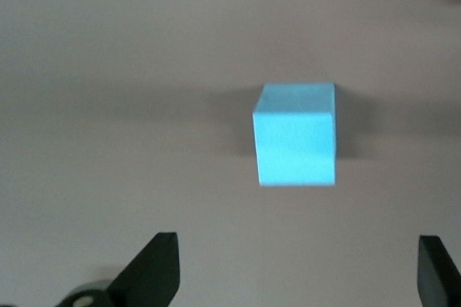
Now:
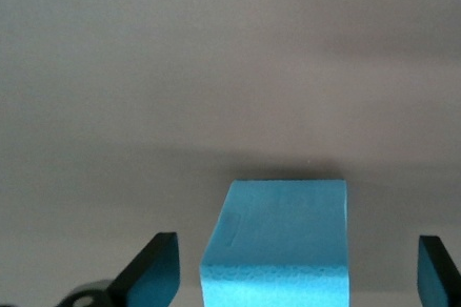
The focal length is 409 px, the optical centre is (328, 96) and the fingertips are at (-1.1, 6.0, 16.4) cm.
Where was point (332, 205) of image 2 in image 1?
[325, 92]
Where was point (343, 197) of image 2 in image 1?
[332, 89]
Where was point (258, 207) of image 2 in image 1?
[282, 94]
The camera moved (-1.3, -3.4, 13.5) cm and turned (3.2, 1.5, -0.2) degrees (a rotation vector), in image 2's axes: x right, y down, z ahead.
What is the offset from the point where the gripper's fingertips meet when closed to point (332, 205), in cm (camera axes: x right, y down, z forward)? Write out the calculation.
In image 1: (325, 92)
Lens distortion: small
Without the rotation = (325, 92) rotated by (-3.2, -1.5, 0.2) degrees = (314, 115)
Parallax in y = 115 − 205 = -90 px
Pixels from centre = 115 − 96 = 19 px
Depth = (focal length × move down − pixels from centre × move ahead) / parallax = (409 × (-3.4) − 19 × 13.5) / (-90) = (-1390.6 − 256.5) / (-90) = -1647.1 / (-90) = 18.3 cm
Right of the camera = (x − centre x) × depth / focal length = (332 − 328) × 18.3 / 409 = 0.2 cm
Down from the camera = (y − centre y) × depth / focal length = (205 − 96) × 18.3 / 409 = 4.9 cm
Offset = (right, down, depth) − fingertips = (0.2, 4.9, 18.3) − (-1.1, 6.0, 16.4) = (1.3, -1.1, 1.9) cm
Between the fingers? no
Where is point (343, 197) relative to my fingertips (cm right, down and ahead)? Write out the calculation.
In image 1: (332, 89)
Lens distortion: small
Without the rotation = (332, 89) rotated by (-3.2, -1.5, 0.2) degrees = (321, 112)
Parallax in y = 112 − 197 = -85 px
Pixels from centre = 112 − 96 = 16 px
Depth = (focal length × move down − pixels from centre × move ahead) / parallax = (409 × (-3.4) − 16 × 13.5) / (-85) = (-1390.6 − 216) / (-85) = -1606.6 / (-85) = 18.9 cm
Right of the camera = (x − centre x) × depth / focal length = (343 − 328) × 18.9 / 409 = 0.7 cm
Down from the camera = (y − centre y) × depth / focal length = (197 − 96) × 18.9 / 409 = 4.7 cm
Offset = (right, down, depth) − fingertips = (0.7, 4.7, 18.9) − (-1.1, 6.0, 16.4) = (1.8, -1.3, 2.5) cm
Between the fingers? no
